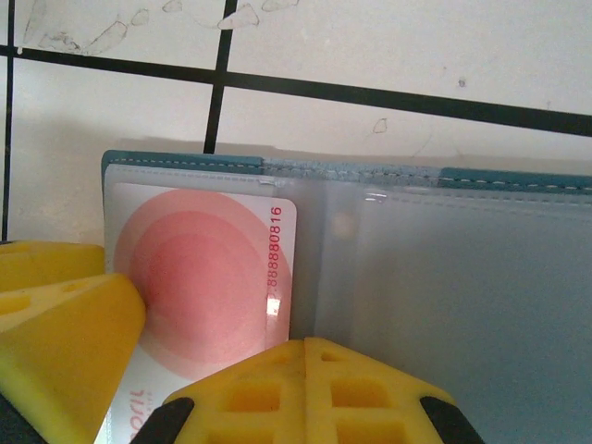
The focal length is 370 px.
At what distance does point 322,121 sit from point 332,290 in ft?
0.138

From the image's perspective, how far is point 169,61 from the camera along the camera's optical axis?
0.358ft

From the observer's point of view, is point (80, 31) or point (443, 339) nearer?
point (443, 339)

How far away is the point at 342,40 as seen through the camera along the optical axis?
8.7 cm

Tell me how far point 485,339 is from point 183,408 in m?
0.061

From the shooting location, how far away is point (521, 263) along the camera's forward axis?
0.073 metres

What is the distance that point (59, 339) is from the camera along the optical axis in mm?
75

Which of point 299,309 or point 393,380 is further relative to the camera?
point 299,309

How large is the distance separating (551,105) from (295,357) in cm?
7.3

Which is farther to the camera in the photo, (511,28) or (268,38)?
(268,38)

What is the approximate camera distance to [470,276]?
0.254 ft

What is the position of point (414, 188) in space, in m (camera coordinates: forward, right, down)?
(0.081, 0.026, -0.008)

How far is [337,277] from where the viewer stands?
88 millimetres

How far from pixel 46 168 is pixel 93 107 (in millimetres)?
35

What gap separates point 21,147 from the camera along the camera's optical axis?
144mm

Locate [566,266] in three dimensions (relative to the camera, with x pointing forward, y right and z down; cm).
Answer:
(7.1, 5.3, 0.8)

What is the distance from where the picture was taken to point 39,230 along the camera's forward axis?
14.5cm

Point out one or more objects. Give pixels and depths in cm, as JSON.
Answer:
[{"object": "credit card", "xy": [204, 278], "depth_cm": 9.5}]
